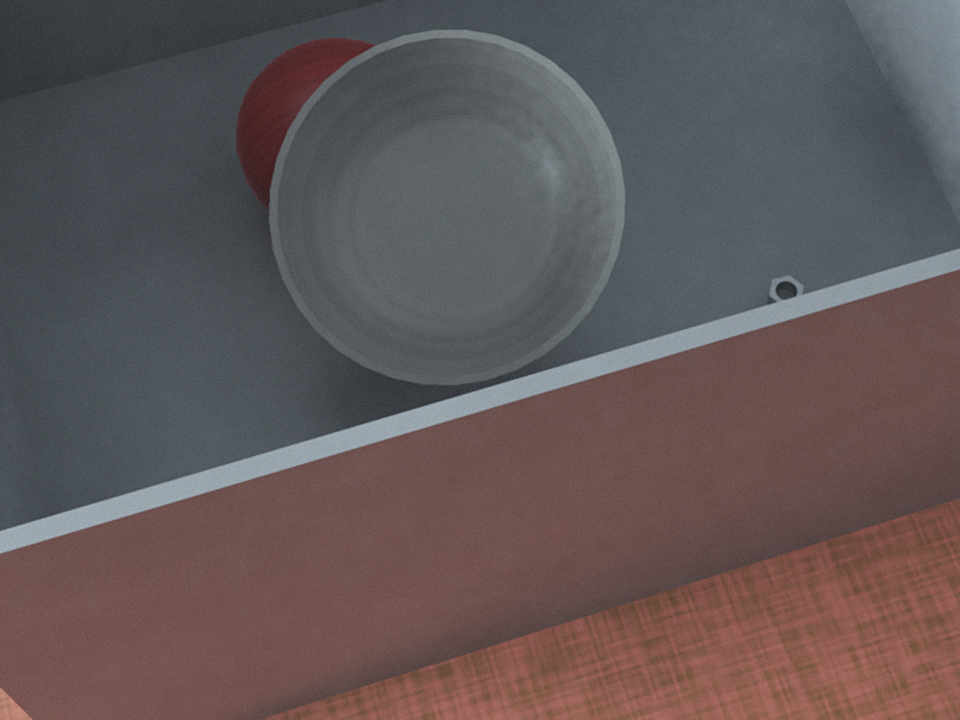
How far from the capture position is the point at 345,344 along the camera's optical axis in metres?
0.611

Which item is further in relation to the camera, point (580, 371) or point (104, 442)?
point (104, 442)

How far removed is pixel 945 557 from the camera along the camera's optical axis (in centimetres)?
64.5

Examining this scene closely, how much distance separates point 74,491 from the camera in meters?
0.654

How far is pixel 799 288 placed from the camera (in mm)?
684

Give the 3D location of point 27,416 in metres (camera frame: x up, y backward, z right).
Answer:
(-0.022, -0.668, -0.179)

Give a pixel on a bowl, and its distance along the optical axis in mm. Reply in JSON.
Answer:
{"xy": [447, 207], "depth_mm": 638}

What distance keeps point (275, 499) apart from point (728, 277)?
30.6 cm

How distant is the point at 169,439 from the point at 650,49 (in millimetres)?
270

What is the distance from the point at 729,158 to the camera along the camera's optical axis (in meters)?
0.718

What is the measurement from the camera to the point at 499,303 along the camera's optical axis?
0.632 m

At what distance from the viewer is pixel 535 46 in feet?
2.440

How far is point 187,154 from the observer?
0.720 metres

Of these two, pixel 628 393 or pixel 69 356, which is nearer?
pixel 628 393

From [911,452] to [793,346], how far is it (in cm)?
14.1

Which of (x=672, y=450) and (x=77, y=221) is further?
(x=77, y=221)

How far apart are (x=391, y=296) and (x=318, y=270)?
1.16 inches

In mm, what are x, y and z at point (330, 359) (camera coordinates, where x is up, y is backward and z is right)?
(0, -678, -60)
